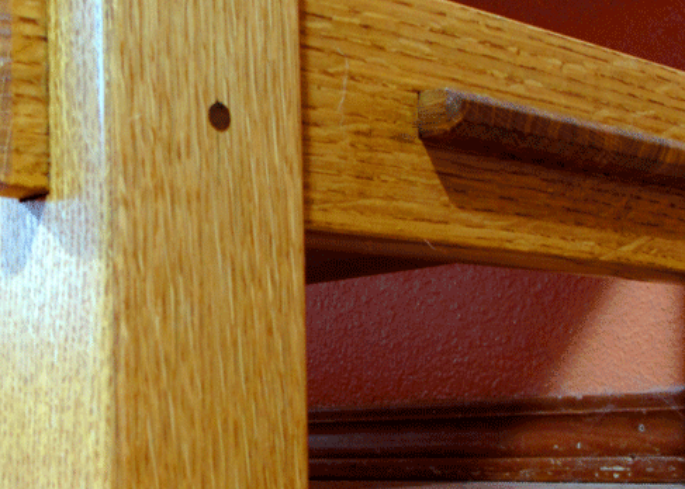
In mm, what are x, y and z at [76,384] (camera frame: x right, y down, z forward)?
(-105, 55, 443)

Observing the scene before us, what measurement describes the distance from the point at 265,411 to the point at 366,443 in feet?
3.36

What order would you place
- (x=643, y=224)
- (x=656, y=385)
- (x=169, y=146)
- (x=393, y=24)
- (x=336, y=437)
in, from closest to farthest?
(x=169, y=146) → (x=393, y=24) → (x=643, y=224) → (x=656, y=385) → (x=336, y=437)

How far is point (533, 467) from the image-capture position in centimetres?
128

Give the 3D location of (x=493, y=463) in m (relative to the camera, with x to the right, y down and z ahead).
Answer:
(0.18, 0.26, 1.32)

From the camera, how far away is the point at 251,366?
1.53 ft

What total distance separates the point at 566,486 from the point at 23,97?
864 mm

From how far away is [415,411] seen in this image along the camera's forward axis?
142cm

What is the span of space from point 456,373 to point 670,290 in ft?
1.03

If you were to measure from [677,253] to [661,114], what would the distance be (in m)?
0.09

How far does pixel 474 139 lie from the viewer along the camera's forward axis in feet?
1.89

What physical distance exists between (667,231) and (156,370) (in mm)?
405

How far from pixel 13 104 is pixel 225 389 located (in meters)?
0.15

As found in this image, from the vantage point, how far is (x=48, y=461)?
0.46 meters

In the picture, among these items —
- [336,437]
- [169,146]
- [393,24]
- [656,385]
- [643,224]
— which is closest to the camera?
[169,146]

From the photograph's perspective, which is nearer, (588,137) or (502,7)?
(588,137)

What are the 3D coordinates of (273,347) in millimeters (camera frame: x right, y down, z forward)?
(-29, 44, 475)

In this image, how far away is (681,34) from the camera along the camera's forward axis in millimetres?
1181

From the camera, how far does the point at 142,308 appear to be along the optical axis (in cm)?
44

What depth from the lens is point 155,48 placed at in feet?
1.48

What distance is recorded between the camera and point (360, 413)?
1487mm

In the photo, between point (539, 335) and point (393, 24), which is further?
point (539, 335)
